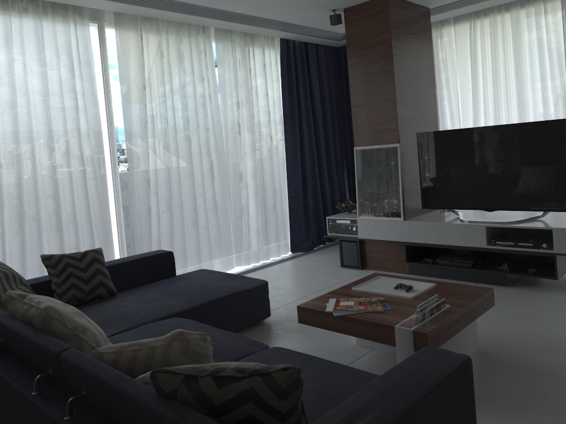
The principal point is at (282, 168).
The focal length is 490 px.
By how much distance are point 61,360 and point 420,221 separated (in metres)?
3.32

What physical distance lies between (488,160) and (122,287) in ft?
10.1

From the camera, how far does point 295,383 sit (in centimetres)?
118

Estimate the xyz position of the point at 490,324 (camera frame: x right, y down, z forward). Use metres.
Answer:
(1.34, 1.00, 3.14)

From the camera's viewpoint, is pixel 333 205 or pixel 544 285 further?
pixel 333 205

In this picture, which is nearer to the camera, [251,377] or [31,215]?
[251,377]

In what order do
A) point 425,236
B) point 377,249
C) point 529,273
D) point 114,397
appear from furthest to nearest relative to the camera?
point 377,249 → point 425,236 → point 529,273 → point 114,397

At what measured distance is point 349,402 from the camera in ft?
4.47

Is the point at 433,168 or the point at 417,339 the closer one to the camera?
the point at 417,339

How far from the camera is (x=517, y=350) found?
2.73 m

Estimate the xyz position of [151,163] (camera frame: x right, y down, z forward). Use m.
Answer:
(-1.22, -0.04, 4.52)

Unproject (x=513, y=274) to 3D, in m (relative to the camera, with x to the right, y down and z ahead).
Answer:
(1.79, 0.82, 3.78)

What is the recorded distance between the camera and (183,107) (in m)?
4.75

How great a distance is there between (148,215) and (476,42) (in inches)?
154

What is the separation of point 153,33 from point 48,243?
6.86 ft

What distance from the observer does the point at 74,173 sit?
406cm

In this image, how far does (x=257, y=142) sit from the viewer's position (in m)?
5.49

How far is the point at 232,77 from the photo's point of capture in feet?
17.1

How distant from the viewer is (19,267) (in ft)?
12.1

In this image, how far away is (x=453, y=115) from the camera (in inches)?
221

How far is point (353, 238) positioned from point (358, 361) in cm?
210

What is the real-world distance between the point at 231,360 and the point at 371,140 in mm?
2893

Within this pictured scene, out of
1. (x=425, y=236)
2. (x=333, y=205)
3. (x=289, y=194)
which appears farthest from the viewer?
(x=333, y=205)
